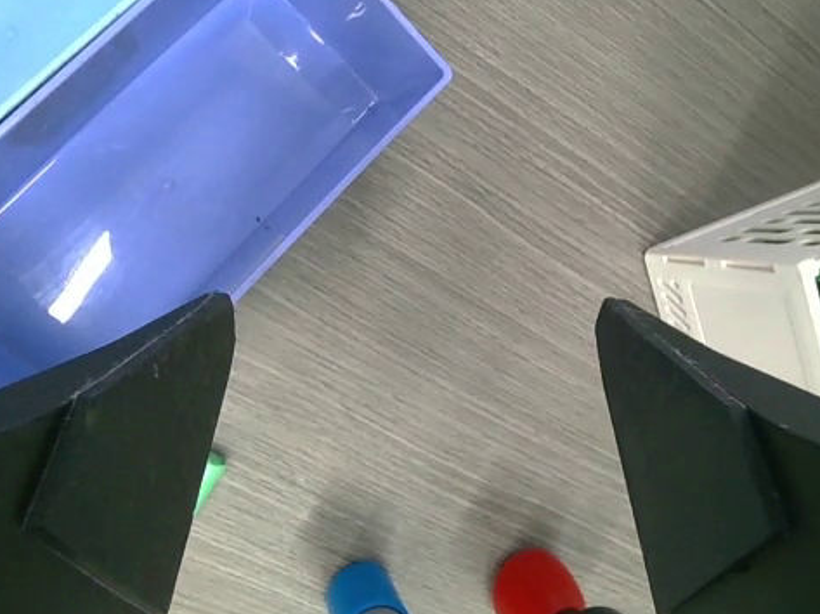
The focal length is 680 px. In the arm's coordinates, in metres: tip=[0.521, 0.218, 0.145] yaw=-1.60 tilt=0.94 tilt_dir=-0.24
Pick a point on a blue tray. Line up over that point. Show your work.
Blue tray: pixel (149, 181)
Spot straight below the gripper: (327, 283)
Error right in the image ≈ -0.066 m
Error up in the image ≈ 0.036 m
Image right, in the arm's axes = (cos(yaw), sin(yaw)) = (cos(-1.60), sin(-1.60)) = (-0.029, -1.000)
Image up, in the arm's axes = (-sin(yaw), cos(yaw)) = (1.000, -0.029)
Move = error right × image right + error up × image up = -0.066 × (-0.029, -1.000) + 0.036 × (1.000, -0.029) = (0.038, 0.065) m
New position = tip + move = (0.521, 0.218) + (0.038, 0.065) = (0.559, 0.283) m
Length of the move = √(0.038² + 0.065²) = 0.075 m
Lined up already (within 0.02 m)? 0.075 ≥ 0.02, so no
